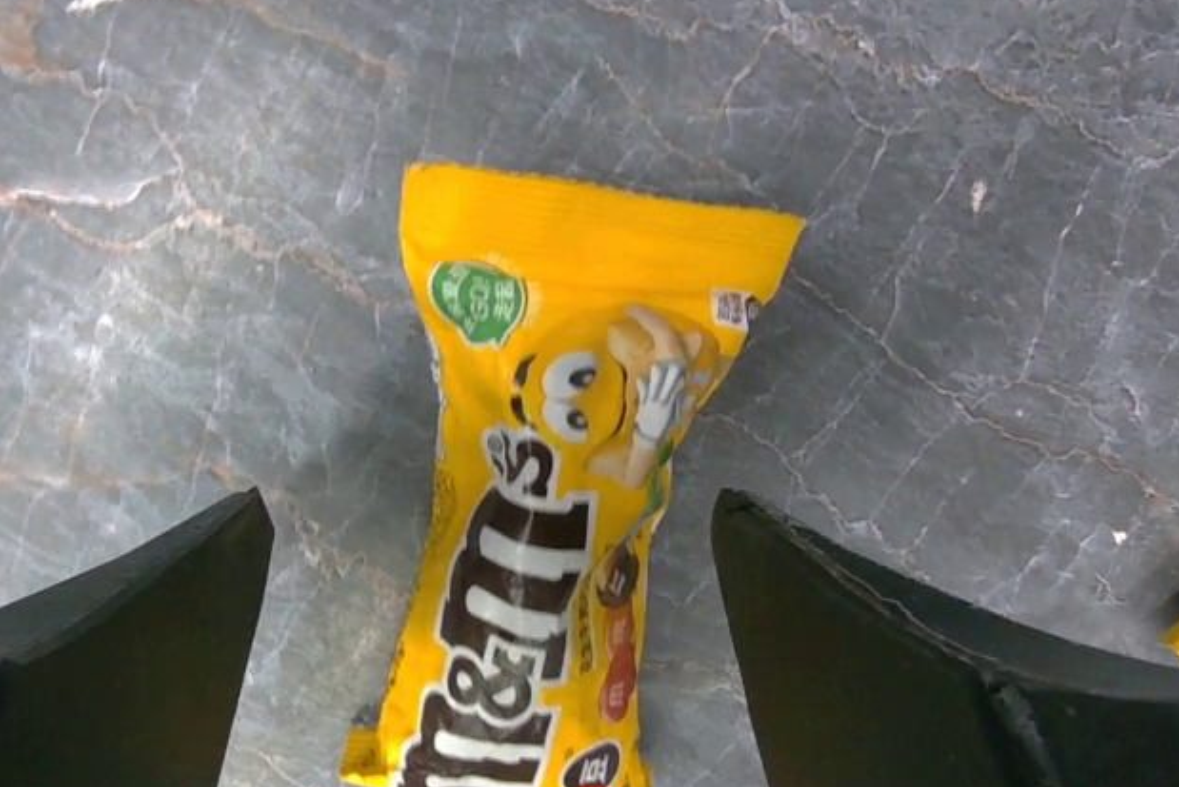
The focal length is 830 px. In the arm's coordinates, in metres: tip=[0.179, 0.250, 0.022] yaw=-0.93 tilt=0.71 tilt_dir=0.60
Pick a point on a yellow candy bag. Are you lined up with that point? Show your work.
Yellow candy bag: at (593, 288)
Going straight down, the gripper lands at: (488, 508)
Gap right in the picture: about 0.016 m
Gap up in the picture: about 0.040 m
Picture right, in the arm's axes = (cos(yaw), sin(yaw)) = (cos(-0.93), sin(-0.93)) = (0.598, -0.802)
Picture up, in the arm's axes = (-sin(yaw), cos(yaw)) = (0.802, 0.598)
Move = gap right * picture right + gap up * picture up = 0.016 * (0.598, -0.802) + 0.040 * (0.802, 0.598) = (0.042, 0.011) m
Target = tip + move = (0.179, 0.250) + (0.042, 0.011) = (0.221, 0.261) m
Distance to move = sqrt(0.042^2 + 0.011^2) = 0.043 m
Lined up (within 0.02 m)? 0.043 >= 0.02, so no
